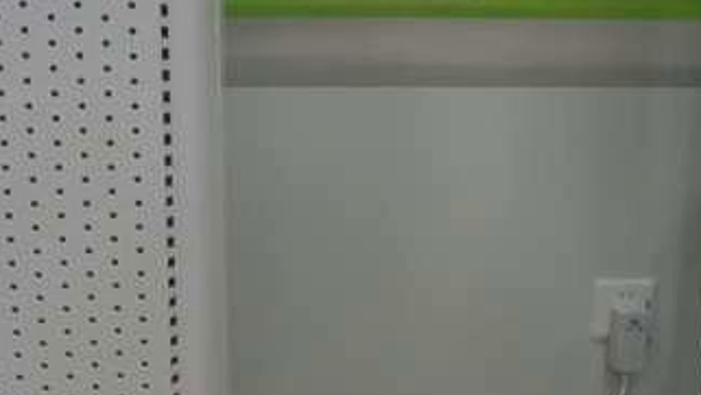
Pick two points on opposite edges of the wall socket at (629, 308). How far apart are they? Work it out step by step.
True size ≈ 8.3 cm
Edge pixels: (592, 308), (654, 308)
Size in pixels = 654 − 592 = 62 px
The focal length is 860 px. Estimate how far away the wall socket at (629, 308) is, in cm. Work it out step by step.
Depth = focal length × true size ÷ size in pixels = 860 × 8.3 ÷ 62 = 115.1 cm
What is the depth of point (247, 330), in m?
1.14
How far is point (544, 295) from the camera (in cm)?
116.1
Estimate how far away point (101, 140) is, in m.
0.56
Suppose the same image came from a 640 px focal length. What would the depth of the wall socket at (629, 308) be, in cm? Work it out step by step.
Depth = focal length × true size ÷ size in pixels = 640 × 8.3 ÷ 62 = 85.7 cm
